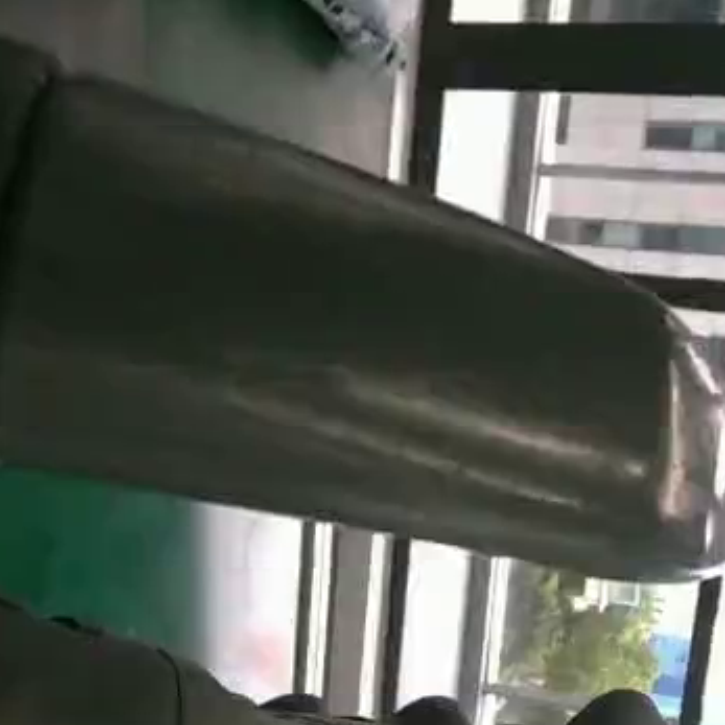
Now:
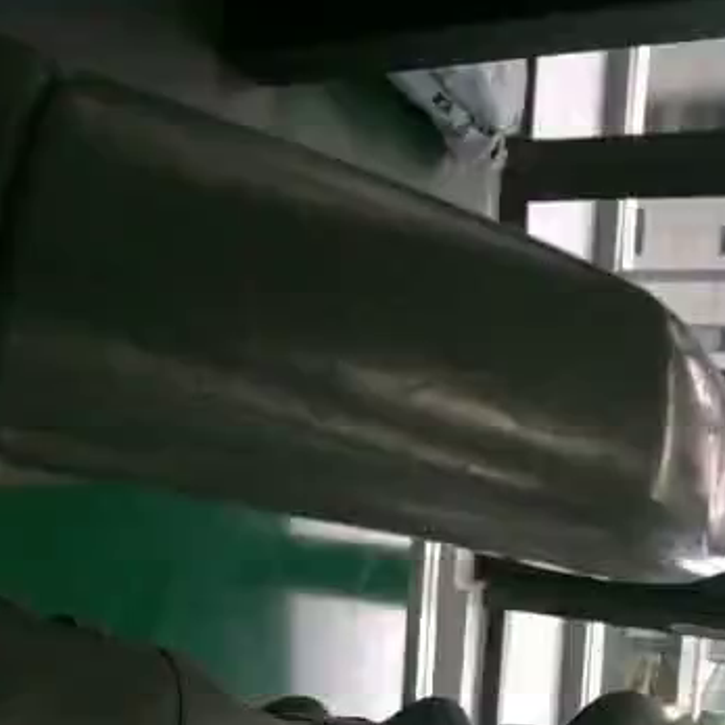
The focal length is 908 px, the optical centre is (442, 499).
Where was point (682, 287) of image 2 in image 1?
[604, 183]
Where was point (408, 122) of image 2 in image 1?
[294, 13]
